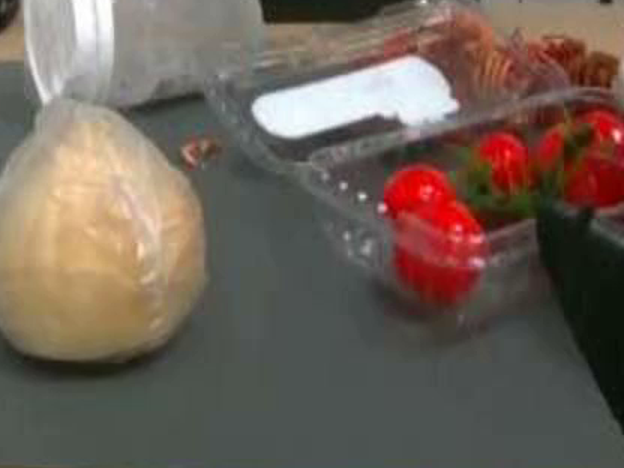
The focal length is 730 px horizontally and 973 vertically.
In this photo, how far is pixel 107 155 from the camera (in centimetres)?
22.9

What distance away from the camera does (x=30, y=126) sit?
43.6cm

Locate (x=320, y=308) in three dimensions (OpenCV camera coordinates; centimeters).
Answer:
(0.2, 2.2, 28.9)

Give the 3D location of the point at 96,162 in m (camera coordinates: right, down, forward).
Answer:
(-0.069, -0.017, 0.227)

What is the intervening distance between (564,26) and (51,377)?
659 millimetres

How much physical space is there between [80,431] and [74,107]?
0.269ft

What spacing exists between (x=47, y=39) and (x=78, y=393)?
242 mm

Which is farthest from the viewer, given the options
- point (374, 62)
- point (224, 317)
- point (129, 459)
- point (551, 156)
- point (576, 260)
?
point (374, 62)

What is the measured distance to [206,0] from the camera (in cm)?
46.6

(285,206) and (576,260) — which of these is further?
(285,206)

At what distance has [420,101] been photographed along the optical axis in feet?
1.400

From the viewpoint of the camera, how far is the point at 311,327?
0.910 feet

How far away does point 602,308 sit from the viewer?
113 mm

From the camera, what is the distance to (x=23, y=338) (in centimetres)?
23.4

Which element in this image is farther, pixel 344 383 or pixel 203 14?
pixel 203 14

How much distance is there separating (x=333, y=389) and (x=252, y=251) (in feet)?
0.277

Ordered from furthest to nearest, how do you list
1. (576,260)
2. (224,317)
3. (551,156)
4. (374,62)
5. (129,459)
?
(374,62)
(551,156)
(224,317)
(129,459)
(576,260)

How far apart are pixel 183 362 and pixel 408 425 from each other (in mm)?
75

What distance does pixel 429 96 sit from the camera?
431 millimetres

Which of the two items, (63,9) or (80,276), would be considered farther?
(63,9)

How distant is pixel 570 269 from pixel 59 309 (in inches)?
6.27

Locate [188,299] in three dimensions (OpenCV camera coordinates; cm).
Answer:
(-4.3, 1.7, 25.2)

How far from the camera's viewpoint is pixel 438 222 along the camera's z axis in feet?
0.952
